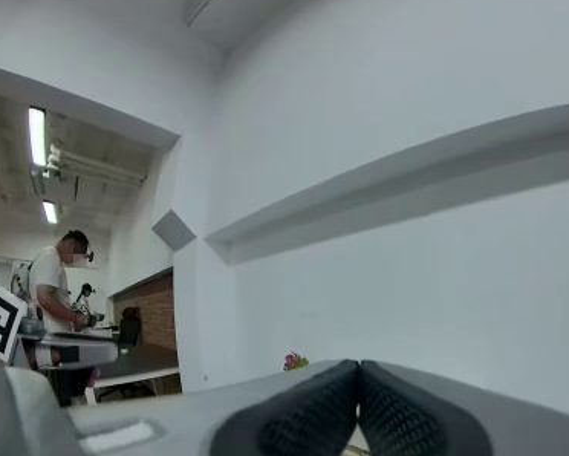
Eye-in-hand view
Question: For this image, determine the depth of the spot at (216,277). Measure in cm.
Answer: 134.2 cm

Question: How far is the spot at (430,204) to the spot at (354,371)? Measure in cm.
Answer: 70.6 cm

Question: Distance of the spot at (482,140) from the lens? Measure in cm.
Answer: 47.3 cm

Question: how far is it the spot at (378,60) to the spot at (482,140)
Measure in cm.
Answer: 48.1 cm

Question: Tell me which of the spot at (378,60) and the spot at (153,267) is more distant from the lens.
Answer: the spot at (153,267)

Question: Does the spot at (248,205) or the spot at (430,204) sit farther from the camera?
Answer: the spot at (248,205)

